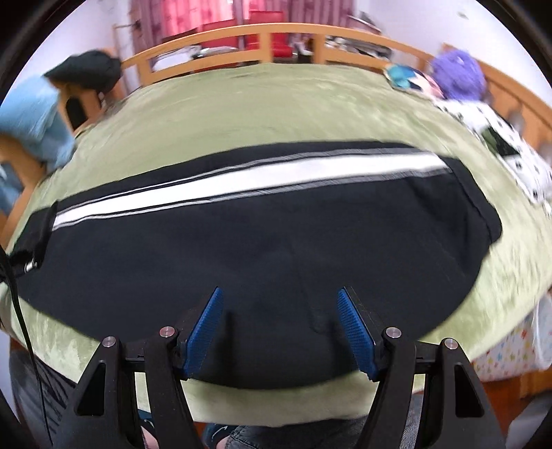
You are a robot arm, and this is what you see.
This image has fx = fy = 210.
Locate a green blanket with one point. Answer not visible if you can't see it.
column 276, row 111
distance from camera to pixel column 293, row 166?
9.7 inches
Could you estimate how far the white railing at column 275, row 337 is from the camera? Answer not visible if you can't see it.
not visible
Measure how much further back pixel column 309, row 135 is relative to pixel column 265, row 181.
4.5 inches
